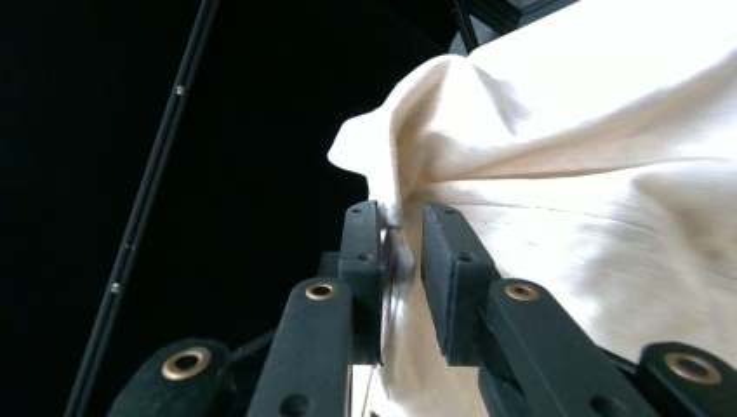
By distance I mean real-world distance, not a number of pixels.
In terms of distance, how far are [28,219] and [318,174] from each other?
760 mm

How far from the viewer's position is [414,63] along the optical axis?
1434 mm

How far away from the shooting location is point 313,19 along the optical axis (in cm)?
122.2

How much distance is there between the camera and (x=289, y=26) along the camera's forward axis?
1183 mm

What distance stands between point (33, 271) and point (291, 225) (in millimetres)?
655

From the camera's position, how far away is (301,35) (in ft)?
3.95

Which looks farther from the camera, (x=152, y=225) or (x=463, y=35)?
(x=463, y=35)

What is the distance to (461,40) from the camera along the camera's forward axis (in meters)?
1.51

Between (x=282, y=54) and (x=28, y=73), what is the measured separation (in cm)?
62.9

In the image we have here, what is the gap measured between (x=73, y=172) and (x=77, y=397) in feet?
1.88

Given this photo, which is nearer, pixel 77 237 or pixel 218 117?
pixel 77 237

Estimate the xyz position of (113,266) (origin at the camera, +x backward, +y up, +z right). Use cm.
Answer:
(-98.5, -15.1, -66.6)

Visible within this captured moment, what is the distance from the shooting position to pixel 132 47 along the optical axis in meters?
0.97

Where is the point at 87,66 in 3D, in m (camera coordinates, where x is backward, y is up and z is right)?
(-0.928, 0.354, -0.693)

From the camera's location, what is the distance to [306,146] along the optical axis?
1237 mm

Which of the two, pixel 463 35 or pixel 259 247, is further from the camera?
pixel 463 35

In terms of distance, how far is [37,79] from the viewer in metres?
0.89
